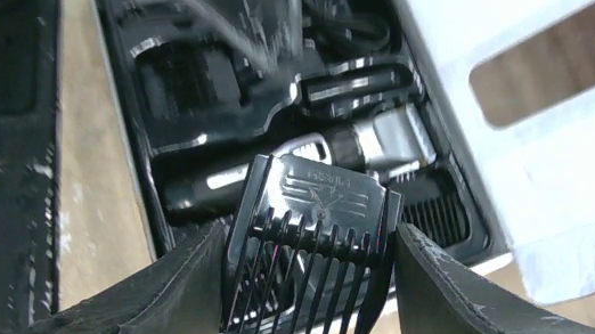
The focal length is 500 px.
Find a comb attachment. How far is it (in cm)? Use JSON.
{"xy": [317, 218], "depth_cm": 13.9}
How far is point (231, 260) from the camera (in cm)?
13.3
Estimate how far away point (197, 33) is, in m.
0.31
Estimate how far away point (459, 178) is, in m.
0.32
